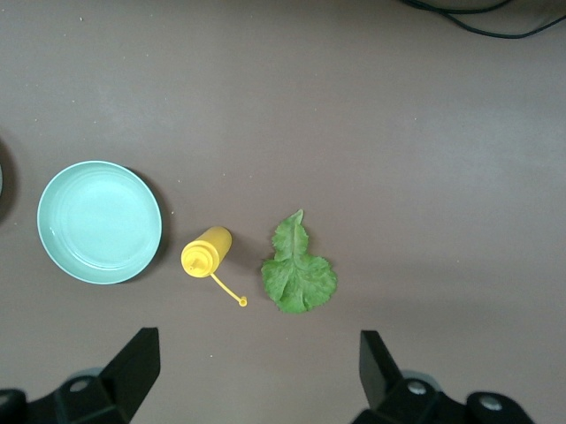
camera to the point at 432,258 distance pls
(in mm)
566 mm.
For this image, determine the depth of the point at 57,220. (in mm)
553 mm.
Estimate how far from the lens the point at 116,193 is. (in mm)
552 mm.
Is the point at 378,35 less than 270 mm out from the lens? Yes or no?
No.
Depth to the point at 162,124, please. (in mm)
545 mm.
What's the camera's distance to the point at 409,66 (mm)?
532 mm.
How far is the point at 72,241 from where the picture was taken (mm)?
561 mm.
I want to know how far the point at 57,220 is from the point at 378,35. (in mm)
591 mm.
